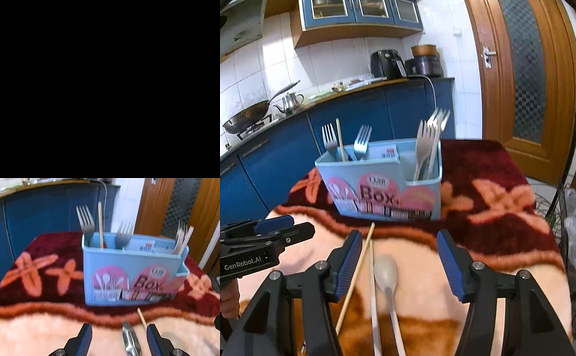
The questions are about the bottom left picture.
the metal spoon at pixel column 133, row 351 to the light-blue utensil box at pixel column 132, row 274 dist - 0.109 m
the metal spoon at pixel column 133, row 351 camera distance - 0.150 m
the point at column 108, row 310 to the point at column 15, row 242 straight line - 0.615 m
